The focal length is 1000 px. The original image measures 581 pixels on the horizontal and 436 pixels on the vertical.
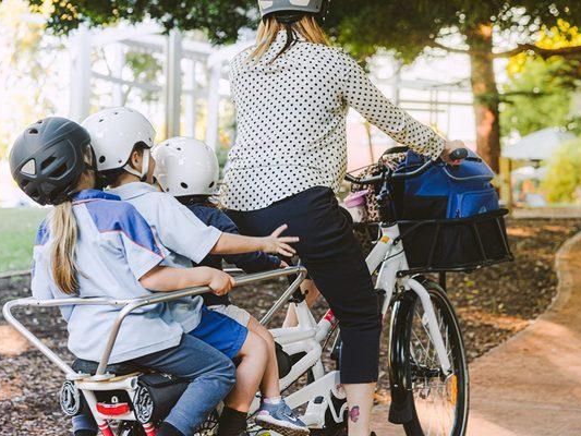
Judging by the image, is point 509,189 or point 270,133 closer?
point 270,133

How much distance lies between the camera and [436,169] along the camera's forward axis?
12.8ft

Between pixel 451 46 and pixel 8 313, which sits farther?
pixel 451 46

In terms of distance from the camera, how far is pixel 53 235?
2.81 metres

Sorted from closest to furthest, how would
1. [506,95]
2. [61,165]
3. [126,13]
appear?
[61,165] < [126,13] < [506,95]

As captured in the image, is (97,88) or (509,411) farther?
(97,88)

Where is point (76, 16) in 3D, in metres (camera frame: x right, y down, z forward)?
(-1.57, -1.48, 7.36)

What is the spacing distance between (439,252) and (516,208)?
15101 mm

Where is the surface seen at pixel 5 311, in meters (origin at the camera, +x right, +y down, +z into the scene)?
(-0.80, 0.26, 2.82)

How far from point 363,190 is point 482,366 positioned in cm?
287

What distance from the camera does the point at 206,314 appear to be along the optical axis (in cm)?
314

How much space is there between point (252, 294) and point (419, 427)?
508 cm

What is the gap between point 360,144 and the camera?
31490mm

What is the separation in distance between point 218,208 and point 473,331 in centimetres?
501

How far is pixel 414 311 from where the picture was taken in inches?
163

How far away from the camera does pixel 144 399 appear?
2.85m

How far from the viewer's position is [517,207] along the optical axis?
19.1 metres

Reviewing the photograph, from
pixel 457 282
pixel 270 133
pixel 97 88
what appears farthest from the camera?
pixel 97 88

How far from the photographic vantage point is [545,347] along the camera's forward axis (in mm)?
7087

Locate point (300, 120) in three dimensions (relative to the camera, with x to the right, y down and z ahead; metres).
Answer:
(0.03, -0.32, 3.27)

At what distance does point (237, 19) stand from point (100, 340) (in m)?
5.44

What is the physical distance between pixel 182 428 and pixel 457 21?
5.21 meters

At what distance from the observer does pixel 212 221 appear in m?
3.16
